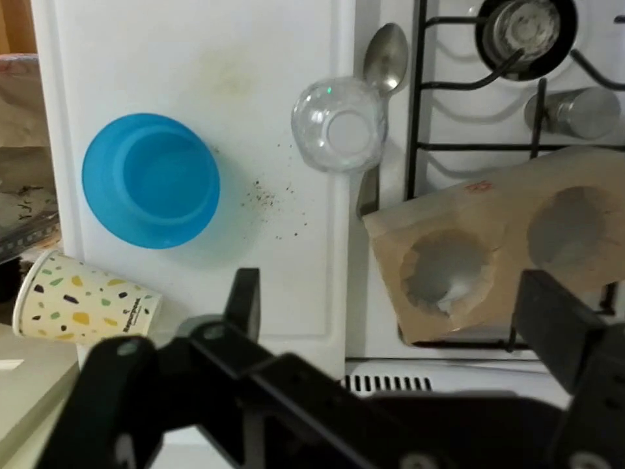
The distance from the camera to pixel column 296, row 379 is 91 millimetres.
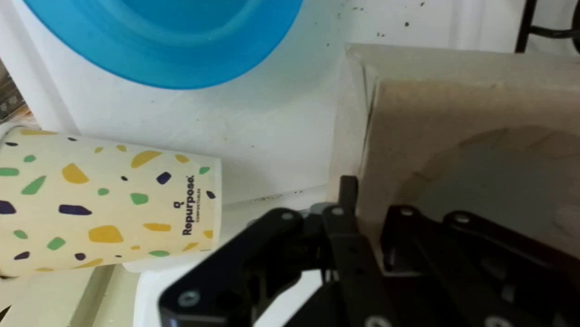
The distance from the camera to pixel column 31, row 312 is 339 millimetres.
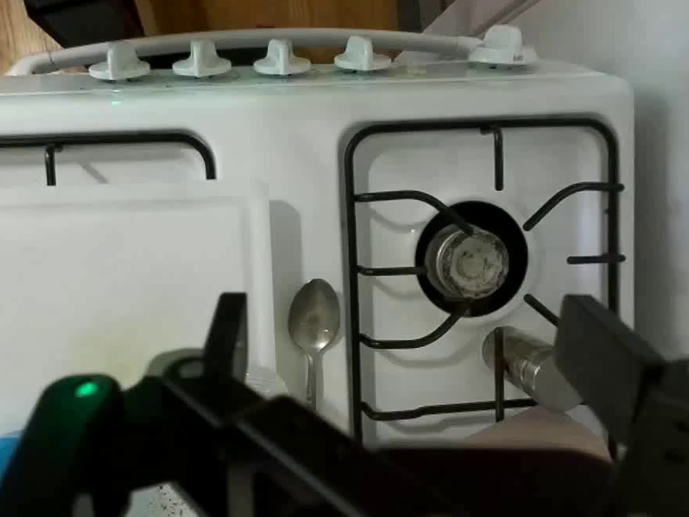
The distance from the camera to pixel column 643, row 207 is 508 millimetres.
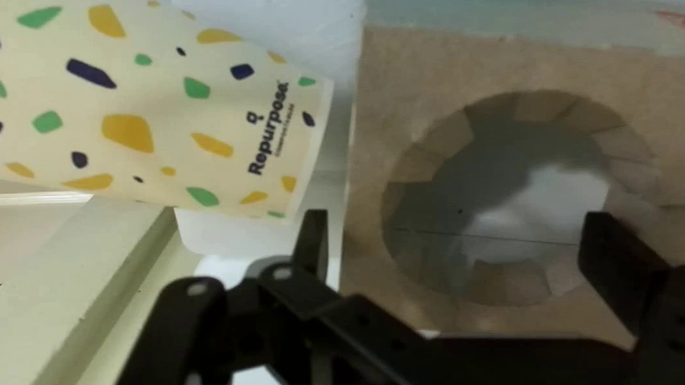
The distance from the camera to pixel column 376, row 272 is 160 millimetres.
